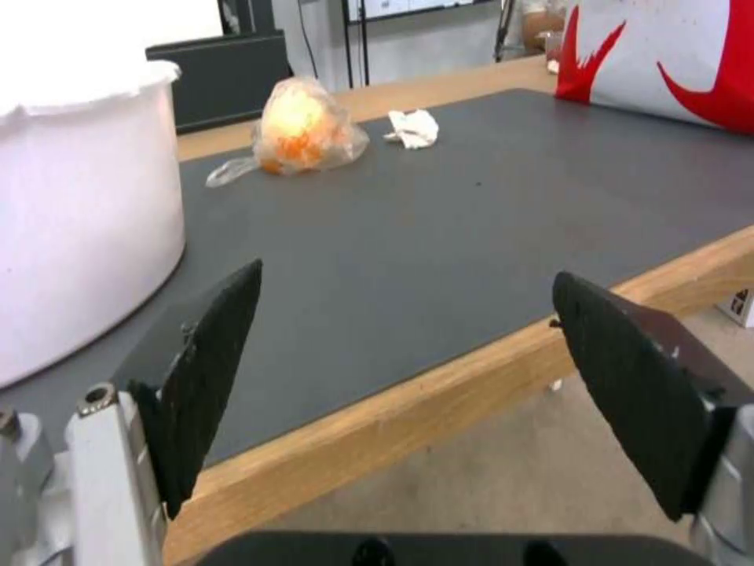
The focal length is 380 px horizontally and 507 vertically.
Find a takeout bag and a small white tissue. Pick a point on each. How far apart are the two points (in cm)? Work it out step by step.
Takeout bag: at (664, 57), depth ~ 36.9 cm
Small white tissue: at (417, 128), depth ~ 40.0 cm
Gap in the image plane ~ 24.3 cm
Depth gap = 40.0 - 36.9 = 3.1 cm
Distance = sqrt(gap in the image plane**2 + depth gap**2) = sqrt(24.3**2 + 3.1**2) = 24.5 cm
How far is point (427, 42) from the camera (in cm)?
322.8
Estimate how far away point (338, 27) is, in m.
2.92
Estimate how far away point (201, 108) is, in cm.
57.5
